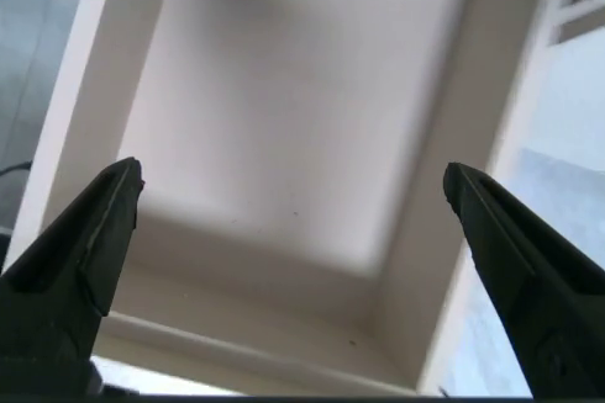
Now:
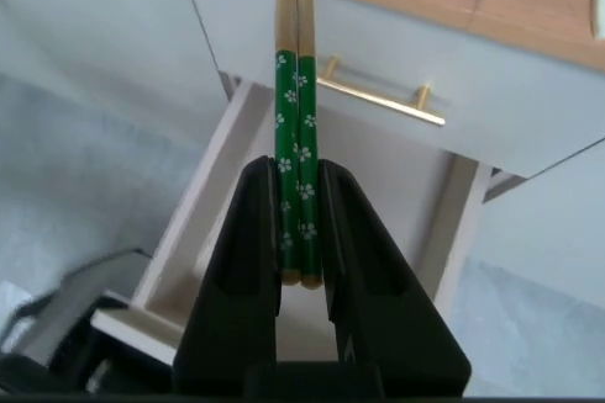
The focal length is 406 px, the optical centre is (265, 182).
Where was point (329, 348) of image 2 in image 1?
[310, 271]
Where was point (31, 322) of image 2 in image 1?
out of view
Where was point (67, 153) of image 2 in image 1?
out of view
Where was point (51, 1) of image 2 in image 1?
out of view
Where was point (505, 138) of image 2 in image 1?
out of view
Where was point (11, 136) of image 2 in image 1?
out of view
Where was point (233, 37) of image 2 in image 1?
out of view
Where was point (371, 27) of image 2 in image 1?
out of view
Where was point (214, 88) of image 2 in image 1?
out of view
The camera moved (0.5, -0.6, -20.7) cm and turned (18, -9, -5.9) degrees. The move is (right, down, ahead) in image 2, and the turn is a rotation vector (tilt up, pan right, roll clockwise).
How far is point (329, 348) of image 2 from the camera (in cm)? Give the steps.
Same point in image 1: (310, 271)
Lens distortion: small
Corrected for the turn = (310, 271) rotated by (-18, 9, 5.9) degrees = (369, 434)
Disparity in y = 434 - 348 = 86 px
Pixels from centre = 434 - 182 = 252 px
Depth = (focal length * move down - pixels from centre * move ahead) / disparity = (406 * (-0.6) - 252 * (-20.7)) / 86 = (-243.6 - (-5216.4)) / 86 = 4972.8 / 86 = 57.8 cm
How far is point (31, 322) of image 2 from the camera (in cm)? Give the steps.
Same point in image 1: out of view, so can't triangulate
Depth ~ 78.2 cm
